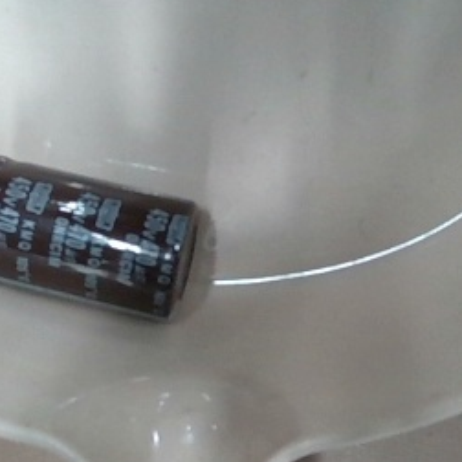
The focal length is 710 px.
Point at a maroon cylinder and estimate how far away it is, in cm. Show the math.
Pixel: (79, 239)
Edge pixels: (69, 297), (96, 183)
Size in the image = sqrt((96 - 69)^2 + (297 - 183)^2) = 117 px
True size ≈ 2.9 cm
Distance from the camera = focal length * true size / size in the image = 710 * 2.9 / 117 = 17.6 cm
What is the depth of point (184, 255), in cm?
17.3
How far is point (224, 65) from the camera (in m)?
0.18
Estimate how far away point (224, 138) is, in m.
0.18
